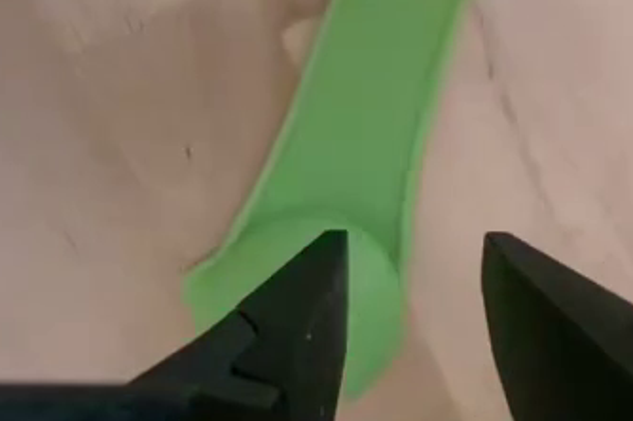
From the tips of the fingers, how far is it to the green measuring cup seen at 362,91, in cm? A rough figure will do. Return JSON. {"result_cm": 5}
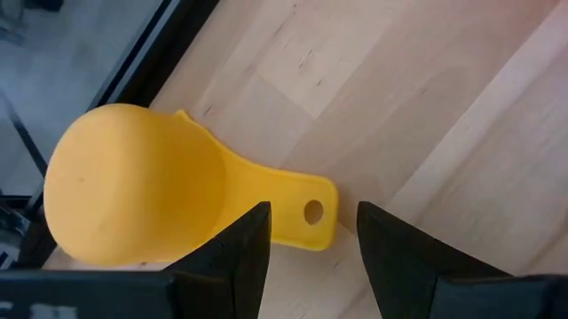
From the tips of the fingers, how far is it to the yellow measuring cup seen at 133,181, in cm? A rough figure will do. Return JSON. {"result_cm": 7}
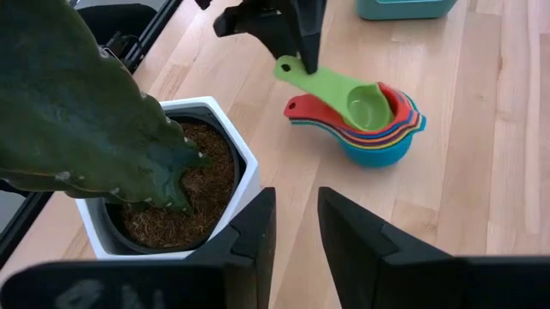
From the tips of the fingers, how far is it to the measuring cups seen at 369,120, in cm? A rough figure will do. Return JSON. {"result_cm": 20}
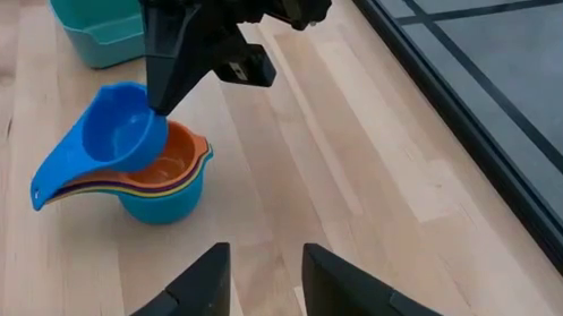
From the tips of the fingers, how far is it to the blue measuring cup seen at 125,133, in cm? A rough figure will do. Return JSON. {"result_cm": 22}
